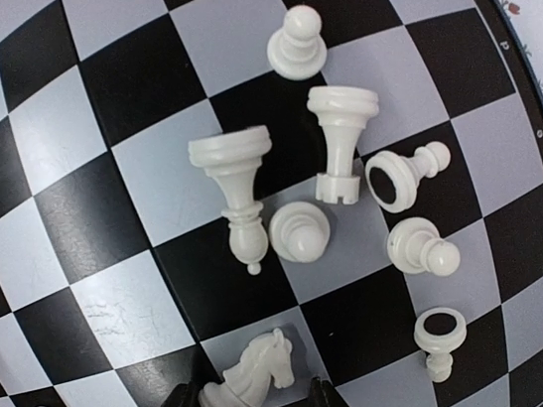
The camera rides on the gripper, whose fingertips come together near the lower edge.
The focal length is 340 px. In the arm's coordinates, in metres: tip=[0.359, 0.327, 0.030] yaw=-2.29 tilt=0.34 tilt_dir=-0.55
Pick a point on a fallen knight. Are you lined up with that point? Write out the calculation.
Fallen knight: at (251, 369)
Going straight down, the gripper lands at: (252, 397)
Offset right in the image ≈ 0.000 m
Offset up in the image ≈ 0.012 m
Image right, in the arm's axes = (cos(yaw), sin(yaw)) = (cos(-2.29), sin(-2.29)) = (-0.659, -0.752)
Image up, in the arm's axes = (-sin(yaw), cos(yaw)) = (0.752, -0.659)
Move = offset right × image right + offset up × image up = 0.000 × (-0.659, -0.752) + 0.012 × (0.752, -0.659) = (0.009, -0.008) m
Goal = tip + move = (0.359, 0.327) + (0.009, -0.008) = (0.368, 0.319) m
Length of the move = √(0.009² + (-0.008)²) = 0.012 m
Lined up (within 0.02 m)? 0.012 < 0.02, so yes
